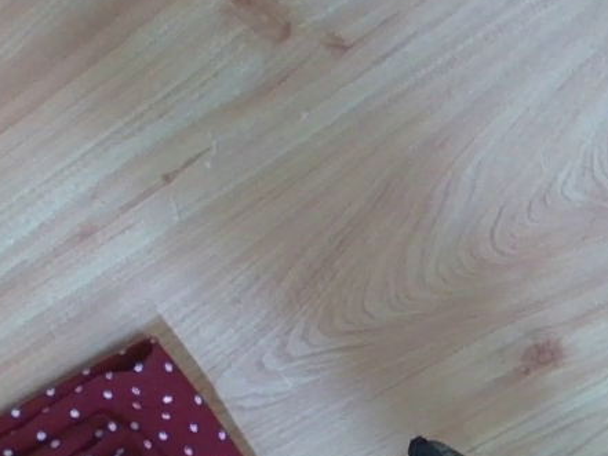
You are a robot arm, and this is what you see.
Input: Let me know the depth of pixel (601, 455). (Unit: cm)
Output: It's 37.0cm away.
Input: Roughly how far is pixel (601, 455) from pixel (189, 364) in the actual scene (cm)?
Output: Straight line: 16.8cm.
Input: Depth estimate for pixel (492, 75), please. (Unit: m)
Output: Estimated at 0.339m.
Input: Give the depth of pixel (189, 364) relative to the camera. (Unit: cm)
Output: The camera is 34.9cm from pixel (189, 364).
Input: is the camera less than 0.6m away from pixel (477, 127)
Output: yes
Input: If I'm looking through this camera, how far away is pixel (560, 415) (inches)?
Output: Estimated at 14.4in.
